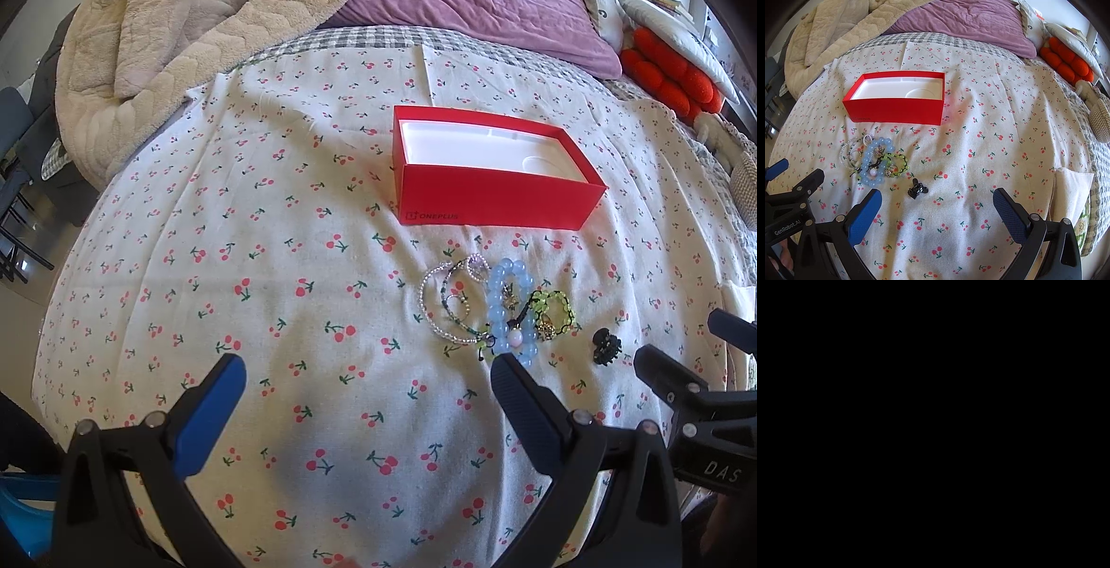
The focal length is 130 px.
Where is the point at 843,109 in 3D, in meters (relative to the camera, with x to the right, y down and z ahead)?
(-0.206, -0.093, 0.226)

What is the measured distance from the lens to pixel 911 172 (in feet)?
0.617

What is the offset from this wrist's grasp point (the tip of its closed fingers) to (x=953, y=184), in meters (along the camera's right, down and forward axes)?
(0.021, 0.009, 0.052)

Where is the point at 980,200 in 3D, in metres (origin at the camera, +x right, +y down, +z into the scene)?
(0.061, 0.069, 0.173)

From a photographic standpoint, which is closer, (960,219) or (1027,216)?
(1027,216)

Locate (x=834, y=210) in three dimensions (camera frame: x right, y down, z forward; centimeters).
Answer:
(-16.2, 9.2, 14.7)

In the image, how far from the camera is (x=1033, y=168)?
19.5 cm

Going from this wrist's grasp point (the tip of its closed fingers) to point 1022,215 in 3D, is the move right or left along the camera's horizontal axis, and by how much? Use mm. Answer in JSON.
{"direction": "right", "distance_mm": 52}

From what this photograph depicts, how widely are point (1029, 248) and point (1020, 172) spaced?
0.602ft

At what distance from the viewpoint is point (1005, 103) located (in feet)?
0.874

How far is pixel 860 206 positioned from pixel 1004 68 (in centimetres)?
46.2

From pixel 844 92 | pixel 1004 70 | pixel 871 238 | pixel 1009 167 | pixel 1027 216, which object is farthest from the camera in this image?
pixel 1004 70

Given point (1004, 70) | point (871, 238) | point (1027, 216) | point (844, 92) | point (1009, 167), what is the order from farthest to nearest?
1. point (1004, 70)
2. point (844, 92)
3. point (1009, 167)
4. point (871, 238)
5. point (1027, 216)

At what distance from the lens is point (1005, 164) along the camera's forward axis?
0.201m

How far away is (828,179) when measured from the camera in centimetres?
16.4

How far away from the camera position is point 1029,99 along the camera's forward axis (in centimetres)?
28.3

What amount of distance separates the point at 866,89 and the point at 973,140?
0.231 metres

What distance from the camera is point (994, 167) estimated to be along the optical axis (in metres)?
0.198

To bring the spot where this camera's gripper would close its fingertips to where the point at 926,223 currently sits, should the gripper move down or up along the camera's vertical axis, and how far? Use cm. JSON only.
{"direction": "down", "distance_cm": 5.4}

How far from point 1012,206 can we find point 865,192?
0.606 feet

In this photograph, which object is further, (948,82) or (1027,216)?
(948,82)

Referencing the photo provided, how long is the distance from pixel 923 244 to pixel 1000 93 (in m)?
0.343

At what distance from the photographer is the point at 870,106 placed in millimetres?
188

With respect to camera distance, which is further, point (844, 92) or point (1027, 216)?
point (844, 92)

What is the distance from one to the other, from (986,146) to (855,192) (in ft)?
0.731

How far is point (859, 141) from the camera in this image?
0.205 meters

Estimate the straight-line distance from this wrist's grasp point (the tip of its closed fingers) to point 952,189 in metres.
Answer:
0.054
